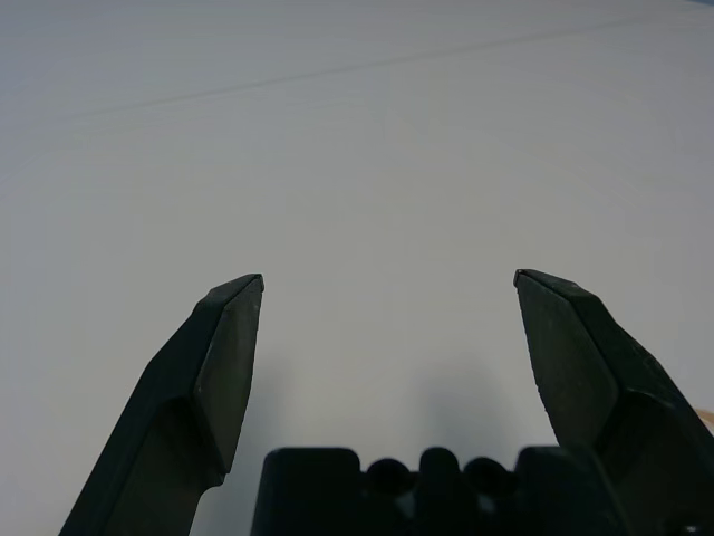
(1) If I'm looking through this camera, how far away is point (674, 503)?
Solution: 68 millimeters.
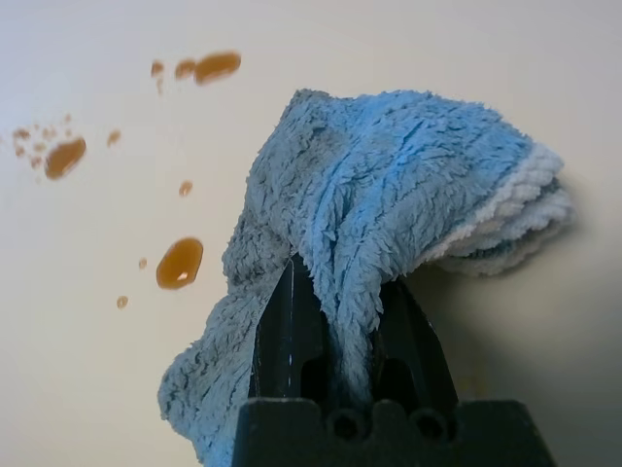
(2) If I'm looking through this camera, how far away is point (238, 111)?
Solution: 217 millimeters.
